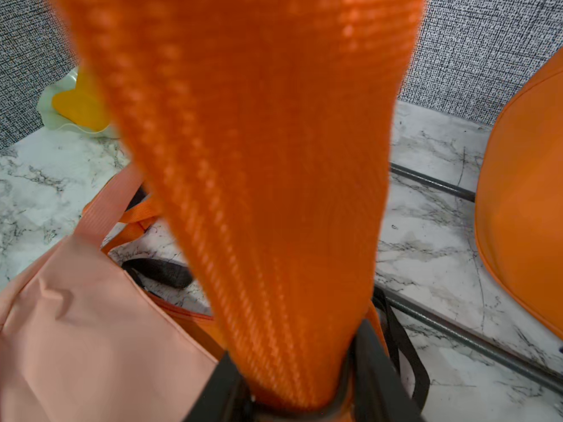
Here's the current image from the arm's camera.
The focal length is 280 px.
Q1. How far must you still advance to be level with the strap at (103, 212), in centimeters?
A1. ~23.2 centimeters

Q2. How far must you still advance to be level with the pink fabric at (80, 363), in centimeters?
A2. ~7.1 centimeters

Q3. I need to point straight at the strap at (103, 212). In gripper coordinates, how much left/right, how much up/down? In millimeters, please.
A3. left 249 millimeters and down 104 millimeters

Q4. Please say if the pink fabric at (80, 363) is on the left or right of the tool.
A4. left

